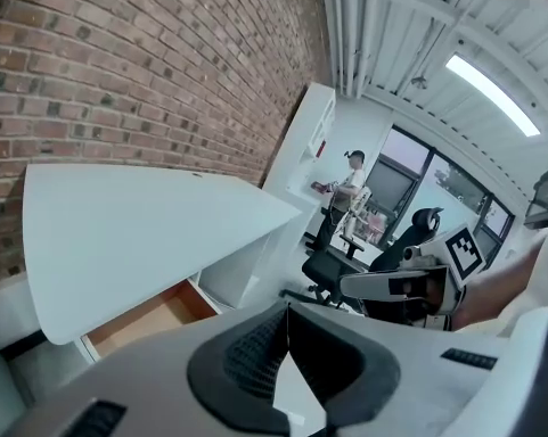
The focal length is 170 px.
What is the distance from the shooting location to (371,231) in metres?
3.004

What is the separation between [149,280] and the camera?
233mm

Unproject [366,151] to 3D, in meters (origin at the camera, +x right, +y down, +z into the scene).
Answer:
(1.553, -1.138, 2.583)

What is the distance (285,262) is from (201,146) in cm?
150.4

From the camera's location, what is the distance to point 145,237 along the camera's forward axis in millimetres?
316

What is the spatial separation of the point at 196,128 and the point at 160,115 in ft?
0.745

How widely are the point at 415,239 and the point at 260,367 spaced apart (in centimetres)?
117.7

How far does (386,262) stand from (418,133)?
294.5 centimetres

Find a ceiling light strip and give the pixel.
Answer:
(493, 93)

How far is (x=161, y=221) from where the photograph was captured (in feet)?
1.287

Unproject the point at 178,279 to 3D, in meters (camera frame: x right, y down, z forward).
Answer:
(-0.162, 0.102, 0.265)

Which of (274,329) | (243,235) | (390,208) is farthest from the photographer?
(390,208)

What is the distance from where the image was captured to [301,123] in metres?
1.622

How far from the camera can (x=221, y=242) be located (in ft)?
1.386

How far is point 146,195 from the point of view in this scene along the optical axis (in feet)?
1.537

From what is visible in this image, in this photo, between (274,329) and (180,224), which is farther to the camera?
(180,224)

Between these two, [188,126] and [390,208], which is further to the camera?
[390,208]

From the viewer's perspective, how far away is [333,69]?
74.63 inches
